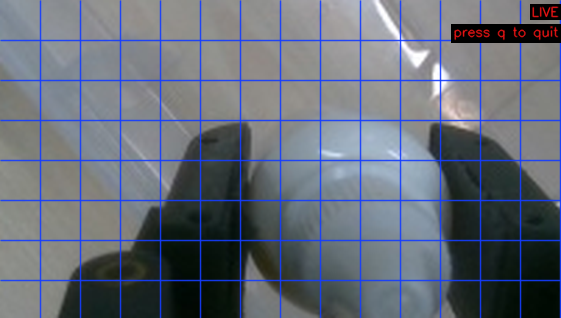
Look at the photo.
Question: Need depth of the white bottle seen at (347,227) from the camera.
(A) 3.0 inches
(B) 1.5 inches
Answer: A

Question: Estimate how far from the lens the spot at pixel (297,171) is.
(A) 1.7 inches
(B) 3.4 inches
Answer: B

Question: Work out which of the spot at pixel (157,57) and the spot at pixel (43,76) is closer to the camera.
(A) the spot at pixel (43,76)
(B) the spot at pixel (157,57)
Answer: A

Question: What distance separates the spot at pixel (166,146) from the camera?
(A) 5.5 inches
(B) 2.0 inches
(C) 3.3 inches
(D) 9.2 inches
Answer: D

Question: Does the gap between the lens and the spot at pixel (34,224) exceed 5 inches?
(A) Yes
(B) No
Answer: A

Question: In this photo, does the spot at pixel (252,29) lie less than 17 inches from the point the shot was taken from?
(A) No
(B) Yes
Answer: B

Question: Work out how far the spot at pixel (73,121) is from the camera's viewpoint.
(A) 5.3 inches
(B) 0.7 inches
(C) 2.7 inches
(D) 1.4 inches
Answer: A

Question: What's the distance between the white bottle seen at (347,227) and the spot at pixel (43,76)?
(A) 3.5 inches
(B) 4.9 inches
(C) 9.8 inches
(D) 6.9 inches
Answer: A

